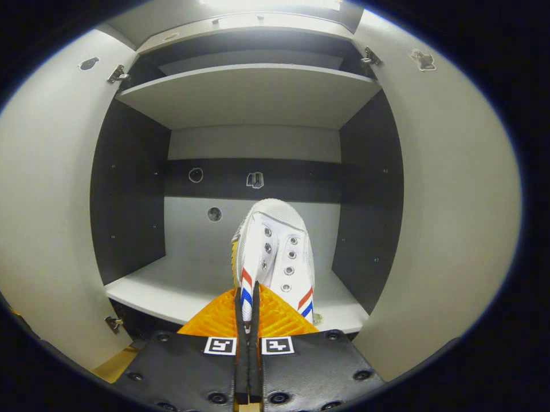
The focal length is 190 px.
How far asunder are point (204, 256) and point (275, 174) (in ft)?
1.035

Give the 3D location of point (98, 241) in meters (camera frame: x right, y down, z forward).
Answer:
(-0.309, 0.071, 0.203)

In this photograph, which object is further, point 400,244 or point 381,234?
point 381,234

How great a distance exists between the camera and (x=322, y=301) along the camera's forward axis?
11.66 inches

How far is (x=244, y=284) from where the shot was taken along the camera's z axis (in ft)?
0.409

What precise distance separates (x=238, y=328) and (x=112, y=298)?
34.3 centimetres

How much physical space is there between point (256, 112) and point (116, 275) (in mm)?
524

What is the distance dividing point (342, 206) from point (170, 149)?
51.5 cm

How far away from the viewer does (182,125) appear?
1.397 ft

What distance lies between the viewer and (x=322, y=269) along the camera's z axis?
0.460 metres

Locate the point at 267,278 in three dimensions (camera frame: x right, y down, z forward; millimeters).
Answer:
(-4, 73, 149)

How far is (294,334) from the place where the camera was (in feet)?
0.235

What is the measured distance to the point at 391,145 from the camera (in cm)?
22.6

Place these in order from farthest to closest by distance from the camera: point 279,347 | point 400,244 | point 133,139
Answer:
point 133,139 → point 400,244 → point 279,347

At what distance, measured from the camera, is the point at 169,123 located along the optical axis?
1.303ft

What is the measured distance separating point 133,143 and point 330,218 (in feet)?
1.724

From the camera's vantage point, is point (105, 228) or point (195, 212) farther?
point (195, 212)

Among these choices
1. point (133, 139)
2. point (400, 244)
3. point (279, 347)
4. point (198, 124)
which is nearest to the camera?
point (279, 347)

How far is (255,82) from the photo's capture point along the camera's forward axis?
258 millimetres

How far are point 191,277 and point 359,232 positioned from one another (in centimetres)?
38.0

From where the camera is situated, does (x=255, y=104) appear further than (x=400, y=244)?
Yes

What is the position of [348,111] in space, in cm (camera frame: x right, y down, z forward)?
(17.9, -24.3, 34.5)

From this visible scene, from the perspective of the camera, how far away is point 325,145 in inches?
18.06
